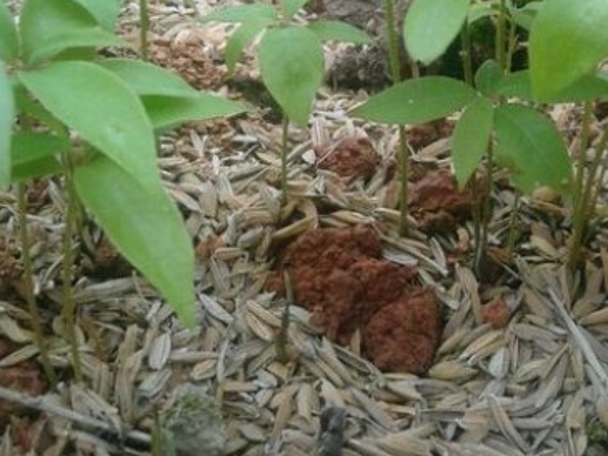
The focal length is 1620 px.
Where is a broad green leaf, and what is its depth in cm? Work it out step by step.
Location: (142, 230)
Endpoints: (92, 162), (194, 323)
Span in the image = √((194 - 92)² + (323 - 162)²) = 191 px
Actual span ≈ 4.7 cm
Depth = focal length · actual span / span in the image = 1620 · 4.7 / 191 = 39.9 cm
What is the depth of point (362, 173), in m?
0.557
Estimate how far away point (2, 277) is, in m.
0.497
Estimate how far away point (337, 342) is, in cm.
49.6
